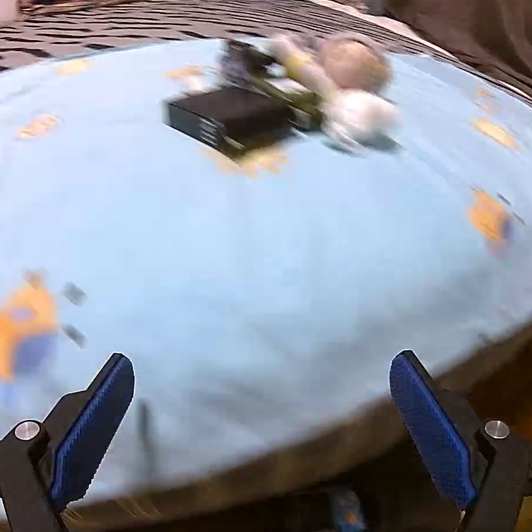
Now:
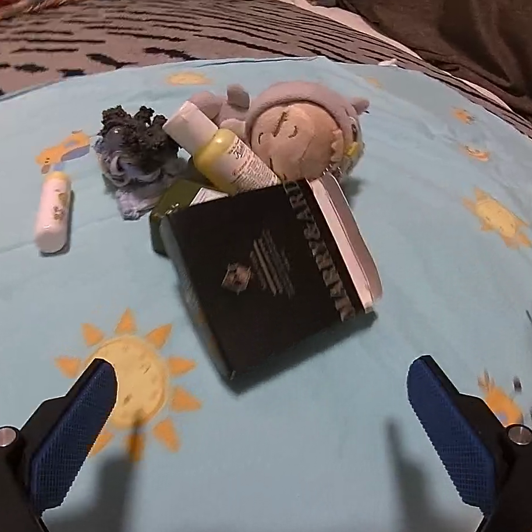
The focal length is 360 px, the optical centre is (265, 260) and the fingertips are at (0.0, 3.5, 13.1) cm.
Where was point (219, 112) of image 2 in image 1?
[302, 47]
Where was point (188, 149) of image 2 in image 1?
[283, 63]
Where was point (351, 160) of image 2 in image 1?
[385, 78]
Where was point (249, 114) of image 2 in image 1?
[321, 51]
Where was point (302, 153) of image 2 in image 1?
[355, 70]
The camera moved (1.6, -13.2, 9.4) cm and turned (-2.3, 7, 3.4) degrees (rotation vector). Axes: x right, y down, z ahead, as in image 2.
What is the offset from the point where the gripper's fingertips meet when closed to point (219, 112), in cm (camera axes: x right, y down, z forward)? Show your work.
Match in image 1: (302, 47)
Lens distortion: too large to triangulate
Estimated depth ≈ 21.7 cm
Right of the camera ≈ -3.0 cm
Down from the camera ≈ -9.5 cm
Offset = (right, down, depth) - fingertips = (-3.0, -9.5, 21.7) - (0.0, 3.5, 13.1) = (-3.0, -13.0, 8.6) cm
Between the fingers? no
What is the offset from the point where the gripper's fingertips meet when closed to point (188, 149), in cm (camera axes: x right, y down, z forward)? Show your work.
Match in image 1: (283, 63)
Lens distortion: too large to triangulate
Estimated depth ≈ 19.6 cm
Right of the camera ≈ -4.4 cm
Down from the camera ≈ -6.4 cm
Offset = (right, down, depth) - fingertips = (-4.4, -6.4, 19.6) - (0.0, 3.5, 13.1) = (-4.4, -9.9, 6.5) cm
Between the fingers? no
